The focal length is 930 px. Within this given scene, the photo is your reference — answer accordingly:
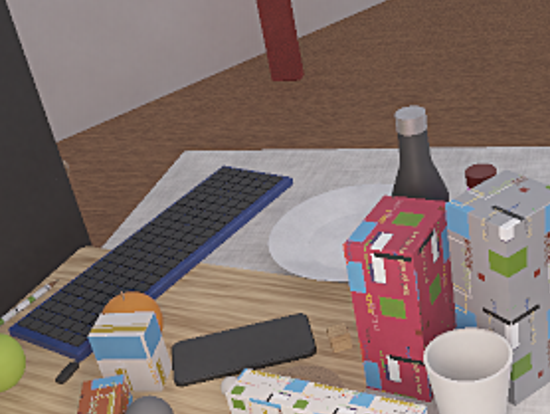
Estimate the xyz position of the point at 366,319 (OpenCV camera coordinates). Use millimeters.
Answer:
(88, 108, 885)

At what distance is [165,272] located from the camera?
1172mm

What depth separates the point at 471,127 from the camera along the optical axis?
109.98 inches

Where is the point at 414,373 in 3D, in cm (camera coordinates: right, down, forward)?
(13.5, 16.1, 89.0)

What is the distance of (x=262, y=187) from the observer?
4.337 feet

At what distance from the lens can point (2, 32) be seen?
1.497m

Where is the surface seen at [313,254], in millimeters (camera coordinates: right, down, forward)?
(48, 60, 1167)

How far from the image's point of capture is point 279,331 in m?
1.032

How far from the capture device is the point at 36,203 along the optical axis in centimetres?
157.1

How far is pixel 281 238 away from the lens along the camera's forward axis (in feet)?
3.913

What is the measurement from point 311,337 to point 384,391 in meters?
0.120

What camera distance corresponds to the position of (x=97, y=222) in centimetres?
272.4

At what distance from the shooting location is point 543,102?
2.851 metres
